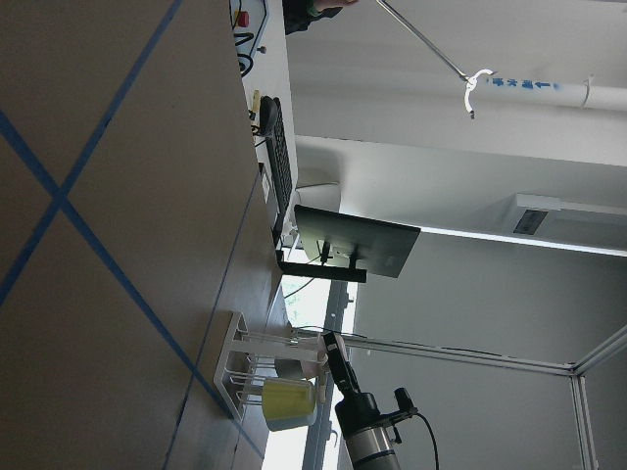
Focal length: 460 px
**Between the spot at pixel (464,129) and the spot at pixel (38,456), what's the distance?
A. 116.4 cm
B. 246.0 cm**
B. 246.0 cm

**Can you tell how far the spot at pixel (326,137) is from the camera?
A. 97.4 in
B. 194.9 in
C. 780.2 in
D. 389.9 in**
A. 97.4 in

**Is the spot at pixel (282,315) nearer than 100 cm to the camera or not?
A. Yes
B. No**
B. No

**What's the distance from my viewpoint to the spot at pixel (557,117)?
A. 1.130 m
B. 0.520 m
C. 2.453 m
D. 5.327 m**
C. 2.453 m

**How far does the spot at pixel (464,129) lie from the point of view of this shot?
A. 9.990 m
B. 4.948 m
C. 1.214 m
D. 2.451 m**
D. 2.451 m

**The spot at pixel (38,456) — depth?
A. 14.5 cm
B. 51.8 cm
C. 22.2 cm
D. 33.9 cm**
D. 33.9 cm

